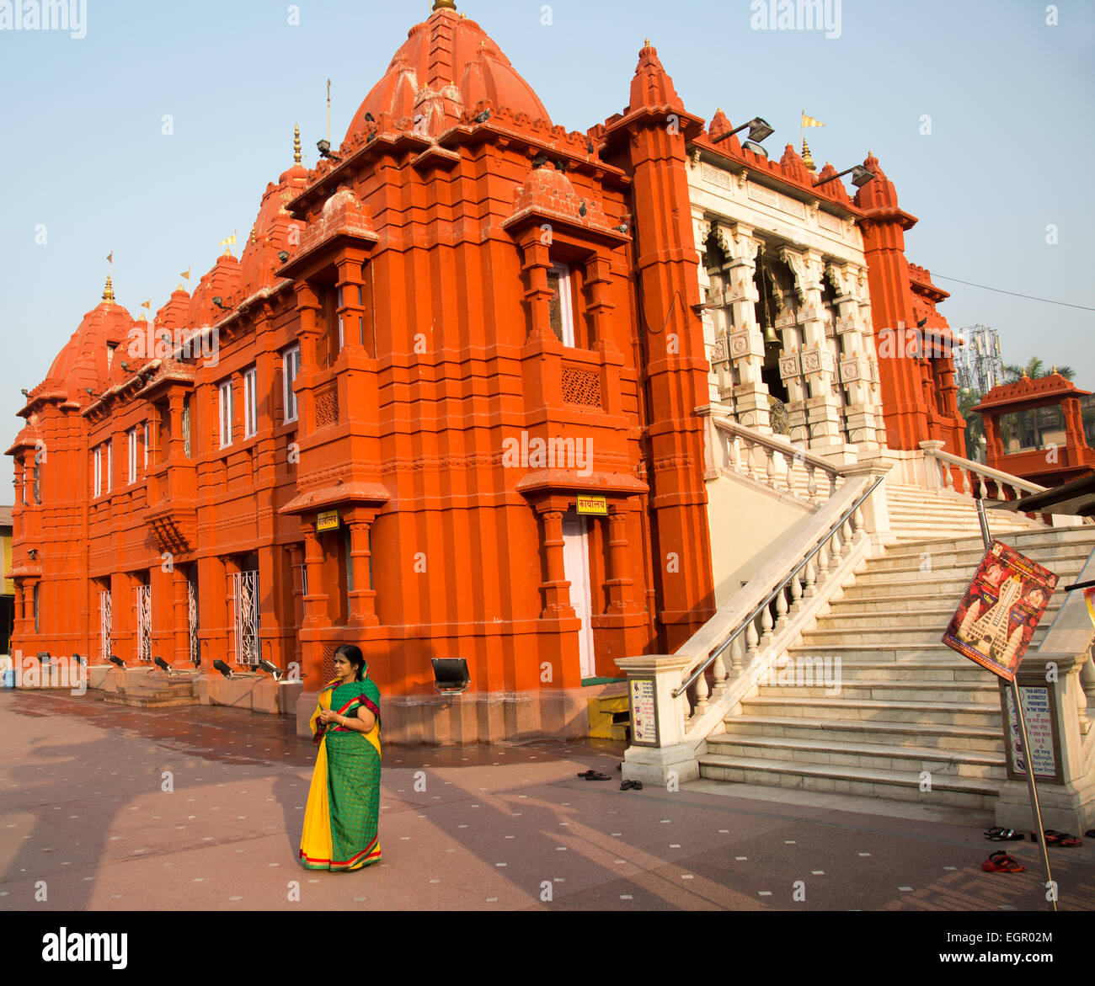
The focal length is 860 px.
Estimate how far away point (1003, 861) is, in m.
5.432
